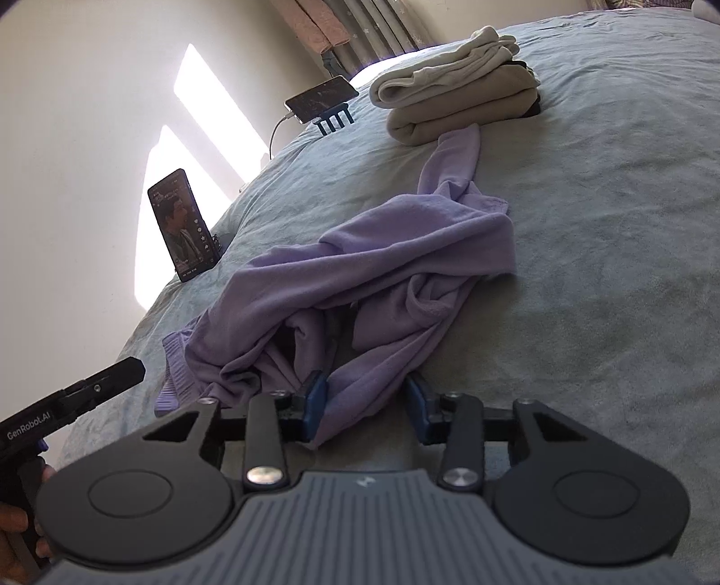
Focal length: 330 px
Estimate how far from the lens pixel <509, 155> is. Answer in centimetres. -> 26.1 centimetres
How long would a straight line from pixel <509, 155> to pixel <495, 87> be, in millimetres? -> 109 millimetres
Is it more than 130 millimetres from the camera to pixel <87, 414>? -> yes
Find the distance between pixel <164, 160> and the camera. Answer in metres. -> 1.105 metres
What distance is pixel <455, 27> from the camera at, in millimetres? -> 1686 millimetres
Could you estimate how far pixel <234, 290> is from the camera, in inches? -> 6.9 inches
